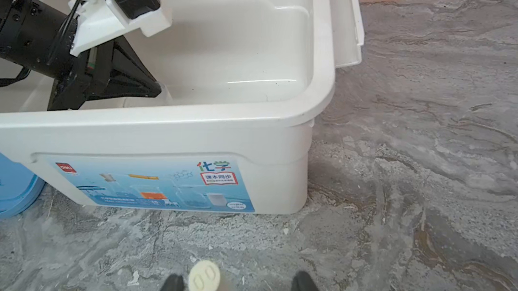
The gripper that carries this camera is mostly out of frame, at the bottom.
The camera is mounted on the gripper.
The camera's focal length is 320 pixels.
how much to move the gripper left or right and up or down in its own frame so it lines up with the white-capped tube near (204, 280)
Left by 1.2 cm, down by 3.9 cm.
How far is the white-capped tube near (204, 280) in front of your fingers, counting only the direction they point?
3.1 cm.
